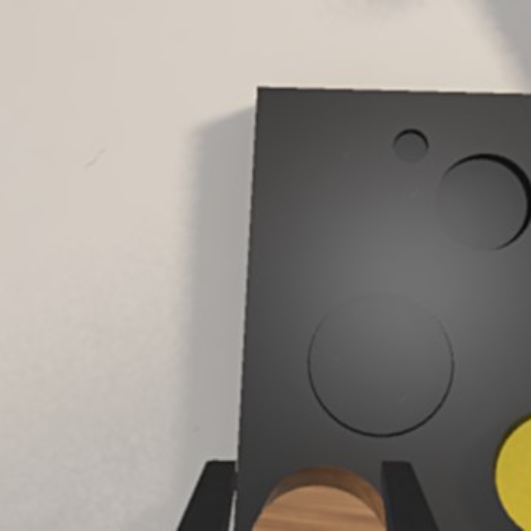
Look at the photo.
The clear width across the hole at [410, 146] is 11 millimeters.
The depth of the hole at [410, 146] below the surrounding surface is 8 millimeters.
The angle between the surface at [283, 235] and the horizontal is 0 deg.
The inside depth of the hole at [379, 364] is 4 millimeters.
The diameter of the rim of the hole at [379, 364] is 45 millimeters.
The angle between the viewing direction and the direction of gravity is 10 deg.
